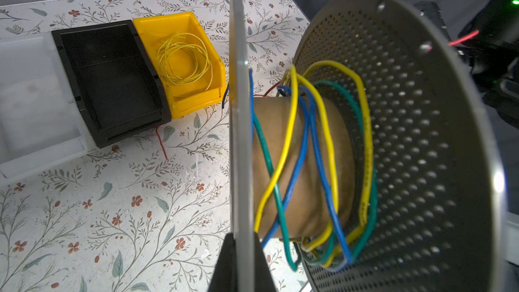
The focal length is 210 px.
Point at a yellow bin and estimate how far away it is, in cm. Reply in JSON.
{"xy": [191, 97], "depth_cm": 39.3}
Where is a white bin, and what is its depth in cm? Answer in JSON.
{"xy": [21, 130], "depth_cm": 32.6}
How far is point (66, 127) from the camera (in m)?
0.346
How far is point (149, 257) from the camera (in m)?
0.316
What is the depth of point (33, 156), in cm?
28.5
